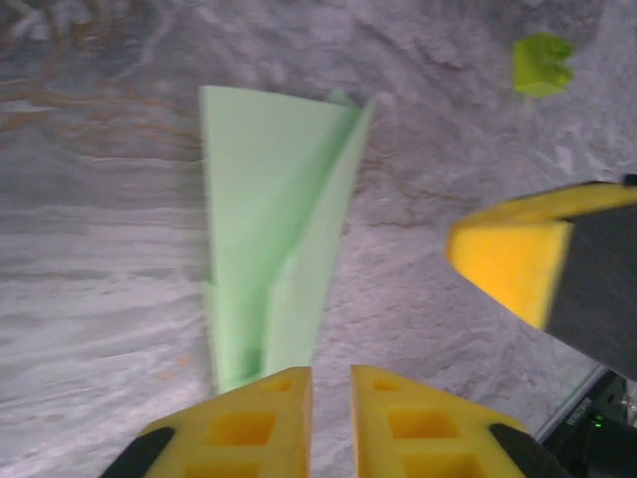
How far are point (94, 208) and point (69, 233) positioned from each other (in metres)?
0.010

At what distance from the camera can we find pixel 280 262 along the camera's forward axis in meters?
0.159

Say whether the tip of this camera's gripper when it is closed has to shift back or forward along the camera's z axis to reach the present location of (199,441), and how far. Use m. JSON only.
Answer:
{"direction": "back", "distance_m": 0.032}

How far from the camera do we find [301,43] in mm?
159

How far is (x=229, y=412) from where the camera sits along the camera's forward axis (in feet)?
0.233

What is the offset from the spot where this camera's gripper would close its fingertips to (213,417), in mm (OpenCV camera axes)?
(-21, -4, -25)

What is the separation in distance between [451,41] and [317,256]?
147 mm

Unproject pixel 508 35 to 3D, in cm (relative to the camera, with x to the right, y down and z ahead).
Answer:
(11.9, -13.2, 25.0)

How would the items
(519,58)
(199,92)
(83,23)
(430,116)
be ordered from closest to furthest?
(83,23)
(199,92)
(430,116)
(519,58)

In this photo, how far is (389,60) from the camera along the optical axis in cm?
18.9

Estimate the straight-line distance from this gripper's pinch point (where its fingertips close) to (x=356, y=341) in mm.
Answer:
94

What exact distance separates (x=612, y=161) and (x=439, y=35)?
0.873 ft

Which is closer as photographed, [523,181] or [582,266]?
[582,266]

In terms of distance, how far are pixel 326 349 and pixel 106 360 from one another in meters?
0.088

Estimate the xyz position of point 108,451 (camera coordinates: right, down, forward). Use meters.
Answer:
(-0.069, 0.068, 0.124)

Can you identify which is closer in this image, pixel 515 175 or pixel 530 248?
pixel 530 248

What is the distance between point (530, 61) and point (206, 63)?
21.2 cm

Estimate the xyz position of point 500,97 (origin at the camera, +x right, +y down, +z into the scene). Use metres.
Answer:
(0.113, -0.091, 0.248)

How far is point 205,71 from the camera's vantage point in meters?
0.137

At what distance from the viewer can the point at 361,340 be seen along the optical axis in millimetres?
187

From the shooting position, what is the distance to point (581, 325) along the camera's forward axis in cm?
12.0

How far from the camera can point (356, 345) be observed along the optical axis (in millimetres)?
185

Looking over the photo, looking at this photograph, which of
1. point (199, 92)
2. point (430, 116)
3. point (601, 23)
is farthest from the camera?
point (601, 23)

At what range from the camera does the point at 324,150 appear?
0.553ft

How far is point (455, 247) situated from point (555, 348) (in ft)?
0.776

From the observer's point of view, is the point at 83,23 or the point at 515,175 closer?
the point at 83,23

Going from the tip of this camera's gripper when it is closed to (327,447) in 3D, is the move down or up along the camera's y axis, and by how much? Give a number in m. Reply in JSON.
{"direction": "down", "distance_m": 0.060}
